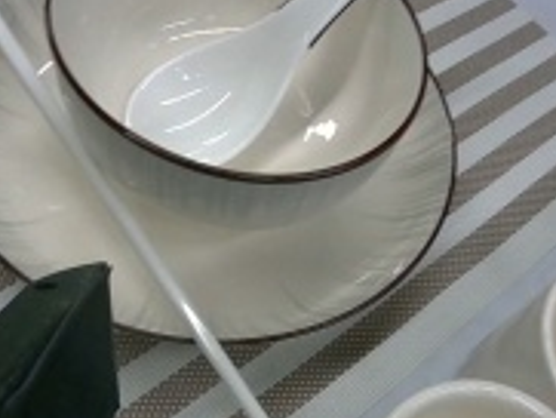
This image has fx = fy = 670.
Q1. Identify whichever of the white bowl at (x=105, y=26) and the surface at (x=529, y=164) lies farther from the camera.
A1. the surface at (x=529, y=164)

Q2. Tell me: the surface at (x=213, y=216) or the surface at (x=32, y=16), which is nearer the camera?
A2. the surface at (x=213, y=216)

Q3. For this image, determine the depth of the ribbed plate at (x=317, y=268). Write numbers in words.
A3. twenty-four centimetres

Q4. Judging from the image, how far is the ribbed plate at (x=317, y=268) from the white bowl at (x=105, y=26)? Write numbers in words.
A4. eleven centimetres

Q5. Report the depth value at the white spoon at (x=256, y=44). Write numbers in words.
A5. twenty-three centimetres

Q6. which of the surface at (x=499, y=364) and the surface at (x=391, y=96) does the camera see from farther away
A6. the surface at (x=391, y=96)

